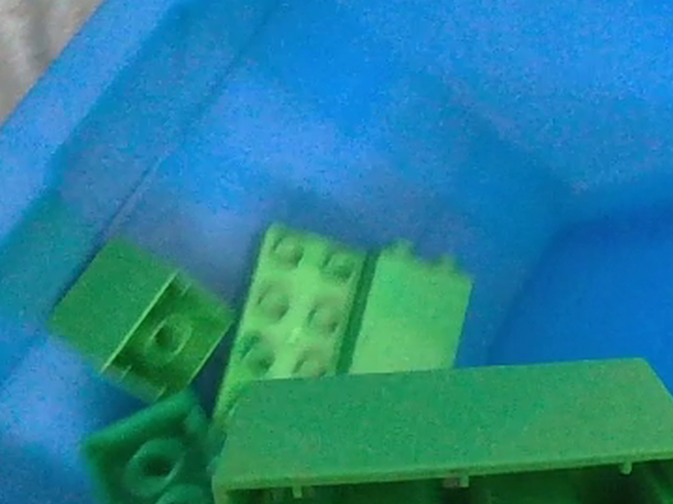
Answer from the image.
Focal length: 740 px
answer left or right: which way must the green lego at column 145, row 323 move to be horizontally centred in the image? Answer: right
Would the green lego at column 145, row 323 be too wide for fingers opened to 2 cm? Answer: Yes
